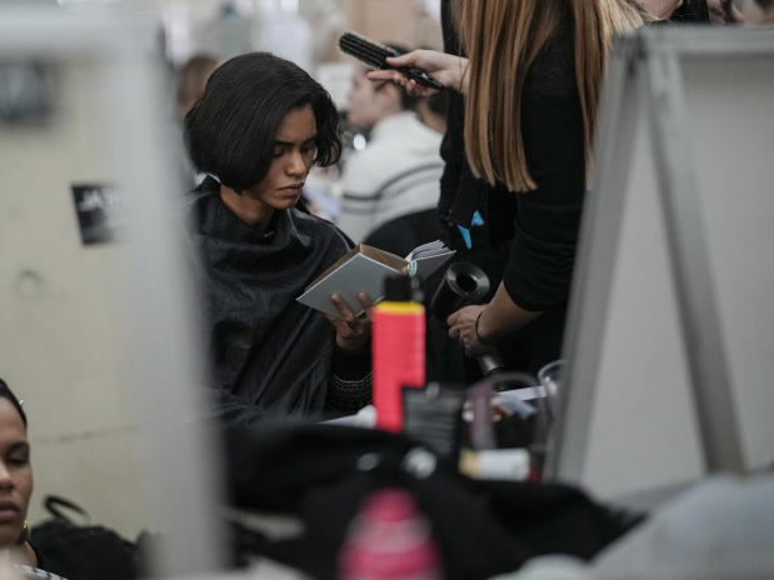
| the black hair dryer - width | 0.09 m |
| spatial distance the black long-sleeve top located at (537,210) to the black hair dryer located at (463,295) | 0.31 m |
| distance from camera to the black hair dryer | 3.16 m |
